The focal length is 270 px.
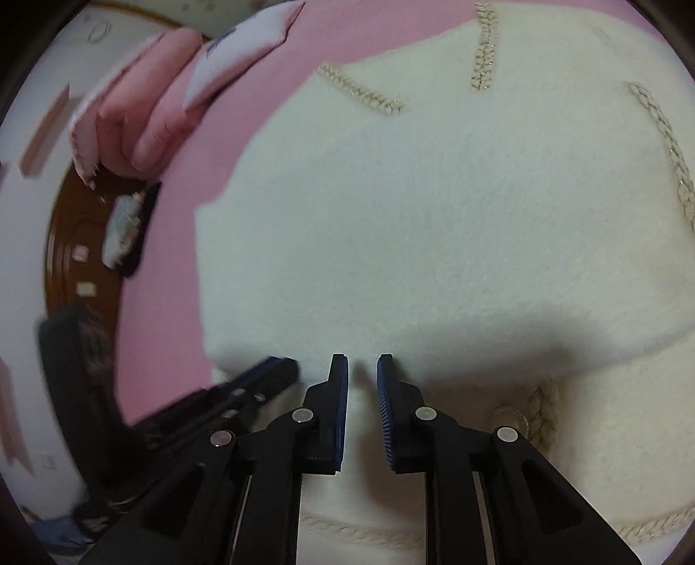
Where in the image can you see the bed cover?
[278, 87]

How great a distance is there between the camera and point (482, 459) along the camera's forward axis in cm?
6.4
